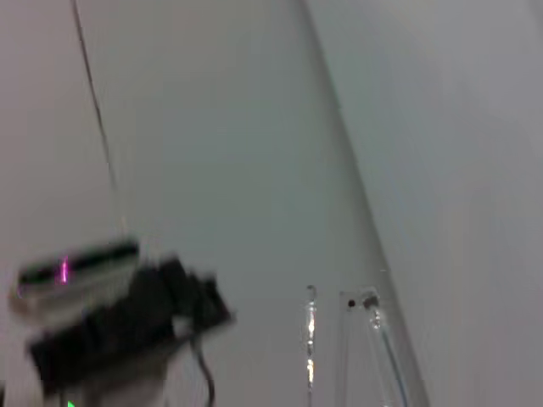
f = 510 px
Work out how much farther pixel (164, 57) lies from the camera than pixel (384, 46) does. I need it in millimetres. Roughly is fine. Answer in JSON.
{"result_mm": 160}

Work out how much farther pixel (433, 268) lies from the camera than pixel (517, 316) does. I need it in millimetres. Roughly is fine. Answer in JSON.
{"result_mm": 95}

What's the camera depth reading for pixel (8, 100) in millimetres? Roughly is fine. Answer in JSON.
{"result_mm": 718}

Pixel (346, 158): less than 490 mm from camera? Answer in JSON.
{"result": false}

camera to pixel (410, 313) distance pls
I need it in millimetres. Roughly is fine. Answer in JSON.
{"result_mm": 704}

